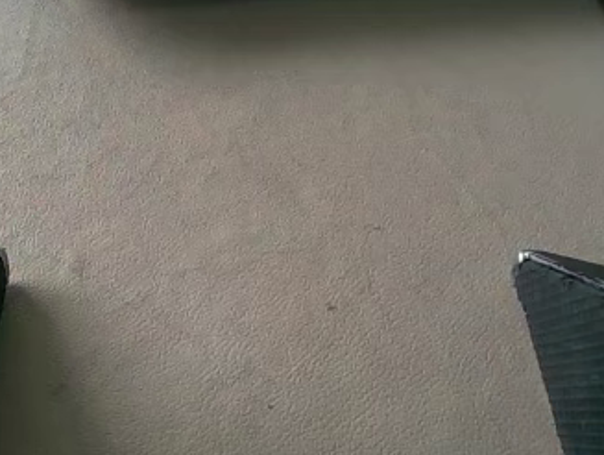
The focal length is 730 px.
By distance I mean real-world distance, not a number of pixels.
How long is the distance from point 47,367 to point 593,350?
0.068 m

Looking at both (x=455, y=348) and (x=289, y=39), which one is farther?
(x=289, y=39)

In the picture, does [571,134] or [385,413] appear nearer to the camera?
[385,413]

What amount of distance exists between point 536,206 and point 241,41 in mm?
61

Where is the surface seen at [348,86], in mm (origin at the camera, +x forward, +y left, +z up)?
(139, -8, 26)

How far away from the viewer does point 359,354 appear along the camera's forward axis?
0.106 metres

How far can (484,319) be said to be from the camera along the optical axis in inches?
4.47

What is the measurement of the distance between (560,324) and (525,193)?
4.3cm

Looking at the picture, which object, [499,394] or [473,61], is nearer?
[499,394]

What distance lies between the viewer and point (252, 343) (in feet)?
0.339

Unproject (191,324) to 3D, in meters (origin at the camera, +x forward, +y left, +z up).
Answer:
(0.104, 0.016, -0.014)

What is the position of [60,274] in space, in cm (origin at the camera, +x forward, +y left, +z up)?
(10.5, 3.6, -0.7)

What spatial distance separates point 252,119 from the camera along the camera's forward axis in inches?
5.10

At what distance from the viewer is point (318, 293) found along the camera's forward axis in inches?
4.35

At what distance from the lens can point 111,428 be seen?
0.092m

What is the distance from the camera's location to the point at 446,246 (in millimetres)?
121

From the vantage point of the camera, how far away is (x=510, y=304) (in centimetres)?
11.6

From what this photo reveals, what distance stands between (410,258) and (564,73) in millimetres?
62

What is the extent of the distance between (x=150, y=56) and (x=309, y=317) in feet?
0.194

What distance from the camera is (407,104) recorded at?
0.139 meters
